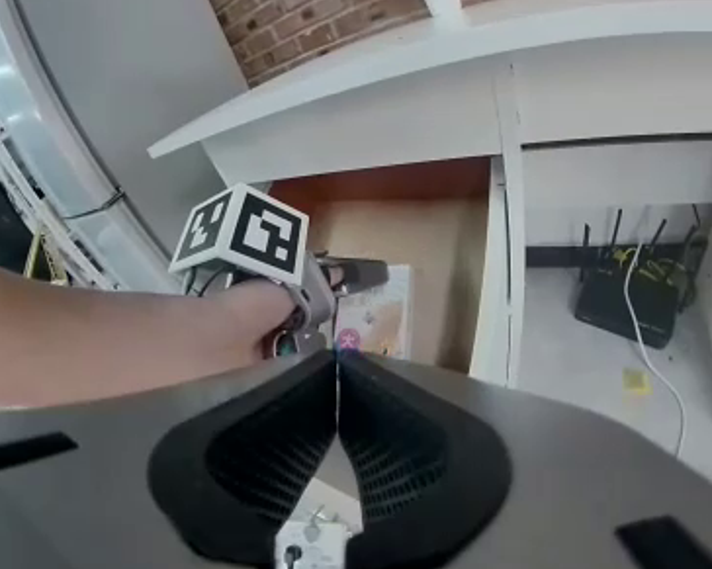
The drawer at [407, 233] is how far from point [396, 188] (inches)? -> 2.4 in
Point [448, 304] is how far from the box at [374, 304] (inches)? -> 3.2 in
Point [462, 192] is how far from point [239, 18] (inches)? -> 32.3 in
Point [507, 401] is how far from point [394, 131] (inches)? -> 7.1 in
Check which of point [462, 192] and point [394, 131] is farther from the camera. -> point [462, 192]
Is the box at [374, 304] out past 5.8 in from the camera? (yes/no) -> yes
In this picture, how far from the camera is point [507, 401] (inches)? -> 3.1 in
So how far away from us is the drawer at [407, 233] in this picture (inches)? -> 14.1 in
